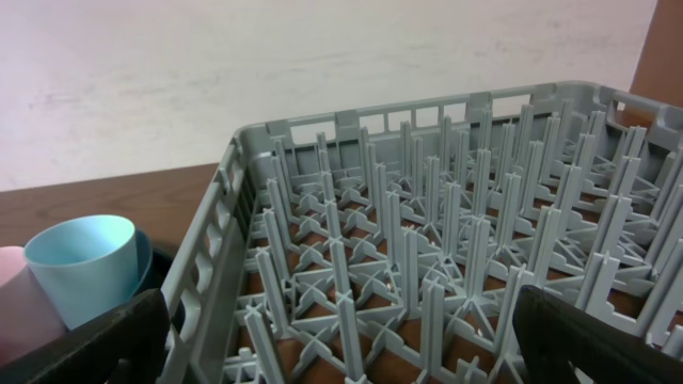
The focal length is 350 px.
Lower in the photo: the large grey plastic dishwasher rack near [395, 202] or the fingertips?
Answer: the fingertips
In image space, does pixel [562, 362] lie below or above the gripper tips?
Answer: below
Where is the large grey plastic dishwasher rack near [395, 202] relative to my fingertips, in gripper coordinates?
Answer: right by 4.9 centimeters / down by 6.6 centimeters / forward by 20.5 centimeters
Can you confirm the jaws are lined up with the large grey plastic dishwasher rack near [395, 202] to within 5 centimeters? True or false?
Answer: false
